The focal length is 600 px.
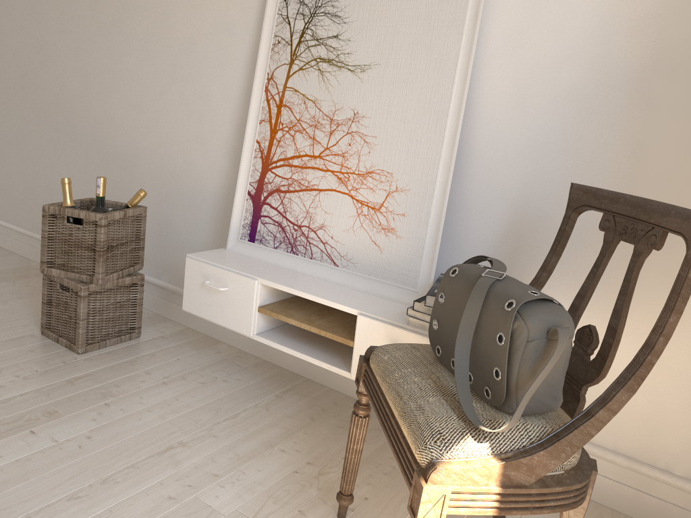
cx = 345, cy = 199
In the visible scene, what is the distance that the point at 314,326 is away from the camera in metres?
1.82

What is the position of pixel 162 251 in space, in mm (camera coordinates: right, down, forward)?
(-835, 241, 2714)

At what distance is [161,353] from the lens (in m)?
2.33

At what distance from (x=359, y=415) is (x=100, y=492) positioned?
681 mm

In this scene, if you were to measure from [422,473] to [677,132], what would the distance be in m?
1.09

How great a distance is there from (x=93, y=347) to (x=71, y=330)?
0.10 meters

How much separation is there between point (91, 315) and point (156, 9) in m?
1.35

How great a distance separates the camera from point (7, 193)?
11.5 feet

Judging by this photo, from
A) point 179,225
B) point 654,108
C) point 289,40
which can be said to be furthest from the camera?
point 179,225

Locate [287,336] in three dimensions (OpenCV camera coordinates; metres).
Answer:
(-0.19, 0.46, 1.97)

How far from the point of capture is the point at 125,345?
2.36m

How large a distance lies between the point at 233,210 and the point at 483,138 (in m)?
0.97

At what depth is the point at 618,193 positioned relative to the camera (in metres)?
1.32

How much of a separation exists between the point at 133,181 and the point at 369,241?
1.42 meters

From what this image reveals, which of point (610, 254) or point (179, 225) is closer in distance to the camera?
point (610, 254)

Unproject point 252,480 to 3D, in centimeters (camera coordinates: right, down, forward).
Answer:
(-25, 76, 160)

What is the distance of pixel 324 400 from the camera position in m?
2.09

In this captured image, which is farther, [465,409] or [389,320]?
[389,320]

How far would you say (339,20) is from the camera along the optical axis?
6.63ft

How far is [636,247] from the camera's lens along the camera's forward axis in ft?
3.95

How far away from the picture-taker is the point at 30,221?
336 centimetres

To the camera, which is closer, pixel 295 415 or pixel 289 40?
pixel 295 415

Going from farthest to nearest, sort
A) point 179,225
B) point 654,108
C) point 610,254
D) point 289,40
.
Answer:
point 179,225
point 289,40
point 654,108
point 610,254
